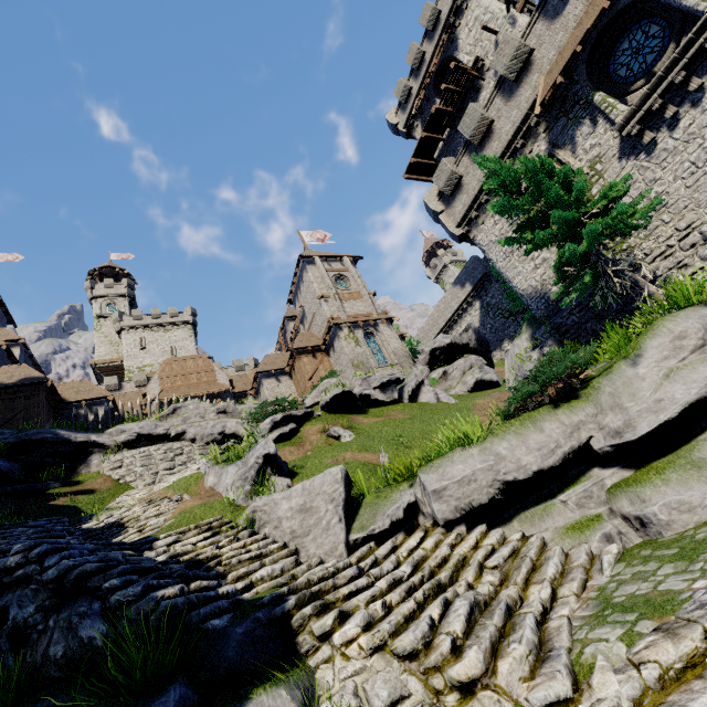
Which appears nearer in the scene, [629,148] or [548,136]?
[629,148]

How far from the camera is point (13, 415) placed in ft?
72.5

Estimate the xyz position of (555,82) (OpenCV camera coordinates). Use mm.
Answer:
(8559, -11514, 15008)

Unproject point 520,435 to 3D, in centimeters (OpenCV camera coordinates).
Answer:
(330, 162, 696)

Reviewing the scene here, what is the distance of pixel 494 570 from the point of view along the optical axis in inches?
213

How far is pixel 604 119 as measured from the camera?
47.8 ft

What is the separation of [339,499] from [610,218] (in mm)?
11498

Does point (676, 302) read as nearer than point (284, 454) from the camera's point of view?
Yes

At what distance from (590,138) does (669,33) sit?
3.73 m

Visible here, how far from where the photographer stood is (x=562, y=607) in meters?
4.38

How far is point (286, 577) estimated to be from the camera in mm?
6020

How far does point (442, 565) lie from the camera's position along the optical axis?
19.4ft

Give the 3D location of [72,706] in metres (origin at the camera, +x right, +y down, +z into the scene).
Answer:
(-2.80, 3.52, 3.53)

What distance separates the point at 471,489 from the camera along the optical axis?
679 cm

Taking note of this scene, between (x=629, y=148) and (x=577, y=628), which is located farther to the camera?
(x=629, y=148)

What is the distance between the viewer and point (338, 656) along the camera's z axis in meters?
4.02

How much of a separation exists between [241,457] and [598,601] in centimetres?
915

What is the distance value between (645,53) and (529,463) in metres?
17.6

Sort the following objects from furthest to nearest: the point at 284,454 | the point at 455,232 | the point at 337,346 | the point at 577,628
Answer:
the point at 337,346 → the point at 455,232 → the point at 284,454 → the point at 577,628

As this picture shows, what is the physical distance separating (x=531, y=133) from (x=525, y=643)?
811 inches

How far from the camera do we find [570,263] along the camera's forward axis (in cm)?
1411

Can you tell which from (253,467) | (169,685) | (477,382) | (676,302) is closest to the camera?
(169,685)

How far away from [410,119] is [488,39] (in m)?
8.38
